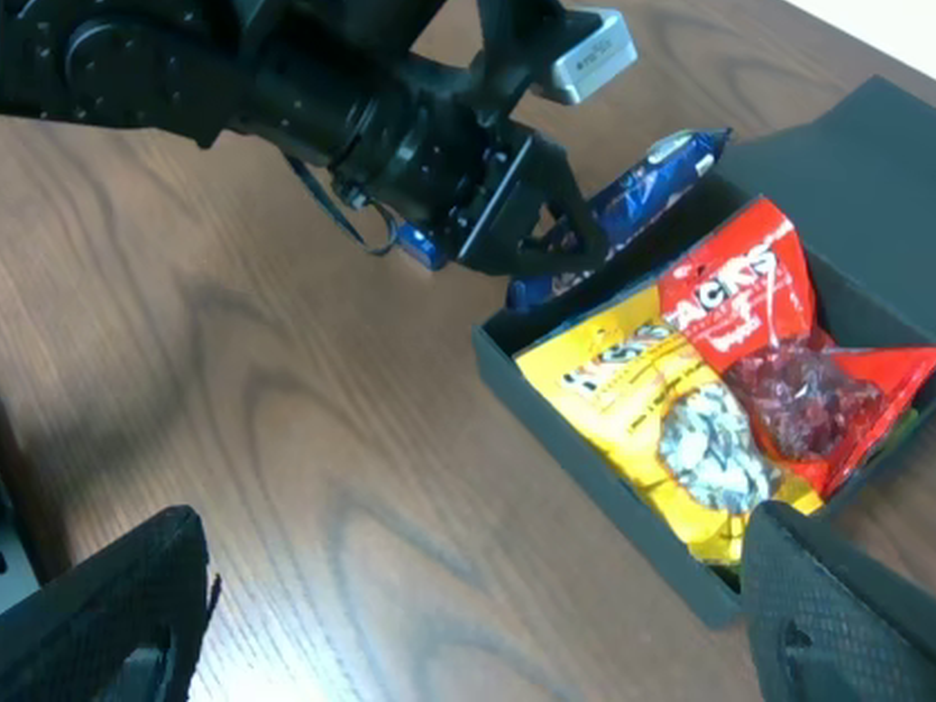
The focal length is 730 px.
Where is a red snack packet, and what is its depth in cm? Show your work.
Location: (827, 395)
Edges: (687, 256), (887, 432)
Size in pixels = sqrt((887 - 687)**2 + (432 - 256)**2) = 266 px
Real size ~ 14.7 cm
Distance from the camera = focal length * real size / size in pixels = 730 * 14.7 / 266 = 40.3 cm
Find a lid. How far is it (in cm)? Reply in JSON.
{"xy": [932, 211], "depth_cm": 52.0}
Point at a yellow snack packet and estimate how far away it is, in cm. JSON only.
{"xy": [622, 375], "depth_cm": 39.6}
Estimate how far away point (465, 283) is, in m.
0.537
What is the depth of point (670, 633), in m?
0.399
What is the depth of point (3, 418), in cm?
52.0
